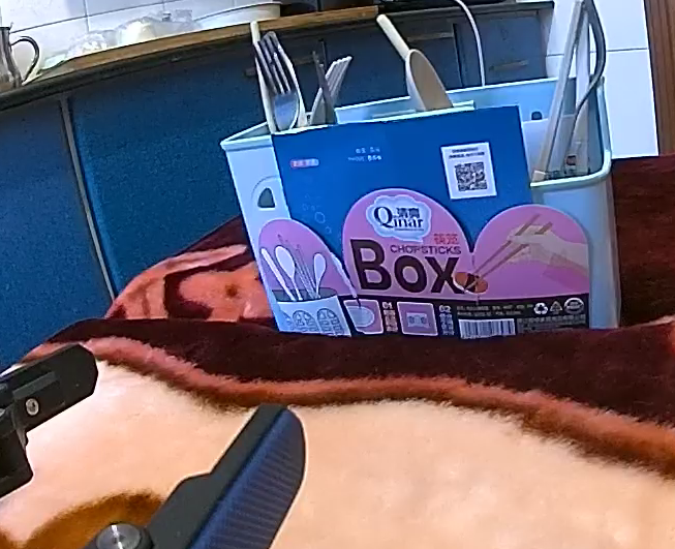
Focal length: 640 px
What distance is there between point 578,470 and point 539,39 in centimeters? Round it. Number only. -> 153
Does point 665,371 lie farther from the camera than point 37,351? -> Nope.
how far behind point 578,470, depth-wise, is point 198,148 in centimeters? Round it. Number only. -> 71
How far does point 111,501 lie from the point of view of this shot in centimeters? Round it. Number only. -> 23
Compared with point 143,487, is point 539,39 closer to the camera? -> Nope.
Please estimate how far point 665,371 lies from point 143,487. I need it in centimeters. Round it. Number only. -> 21
